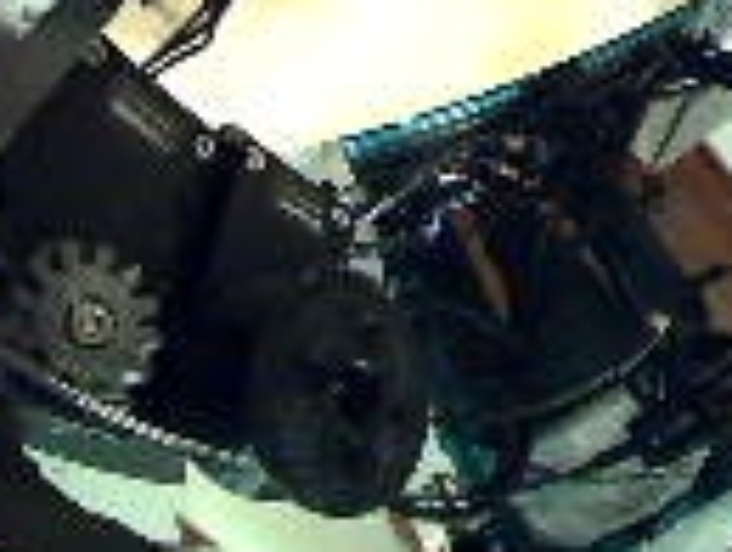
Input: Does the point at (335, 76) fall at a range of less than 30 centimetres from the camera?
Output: yes
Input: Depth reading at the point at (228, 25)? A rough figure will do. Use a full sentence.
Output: Seen from the camera, the point at (228, 25) lies at a depth of 12 centimetres.
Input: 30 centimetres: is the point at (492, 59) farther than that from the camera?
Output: no
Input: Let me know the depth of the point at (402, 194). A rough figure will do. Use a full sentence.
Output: In this image, the depth of the point at (402, 194) is roughly 38 centimetres.
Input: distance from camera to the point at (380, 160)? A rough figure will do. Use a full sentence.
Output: In this image, the depth of the point at (380, 160) is roughly 32 centimetres.
